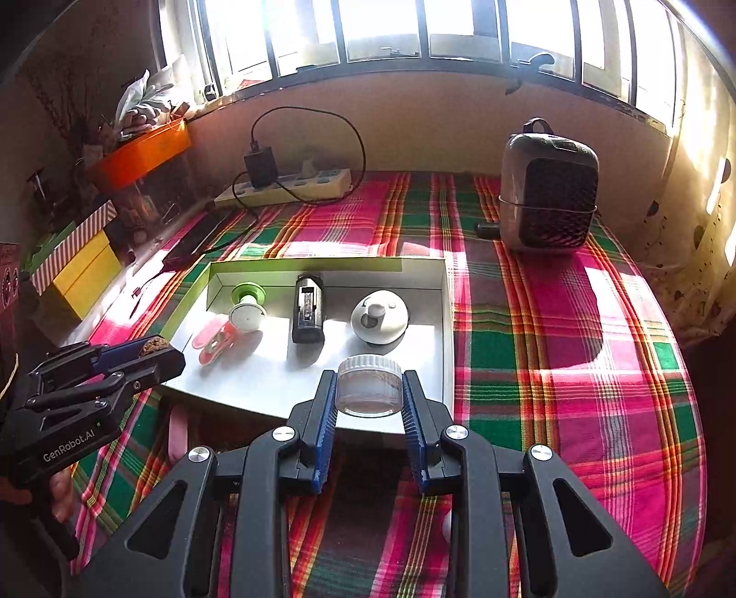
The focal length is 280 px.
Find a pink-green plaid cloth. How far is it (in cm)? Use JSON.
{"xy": [568, 358], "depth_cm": 18.5}
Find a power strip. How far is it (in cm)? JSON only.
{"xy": [328, 183], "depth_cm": 40.7}
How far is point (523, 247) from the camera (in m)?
0.264
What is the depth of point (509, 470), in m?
0.064
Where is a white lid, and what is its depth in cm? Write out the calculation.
Position in the image: (359, 362)
Endpoints: (339, 364), (400, 366)
Span in the image = √((400 - 339)² + (366 - 364)²) = 61 px
Actual span ≈ 2.5 cm
Depth = focal length · actual span / span in the image = 280 · 2.5 / 61 = 11.5 cm
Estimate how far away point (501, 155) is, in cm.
41.2
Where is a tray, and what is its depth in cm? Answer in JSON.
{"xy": [264, 374], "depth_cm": 21.0}
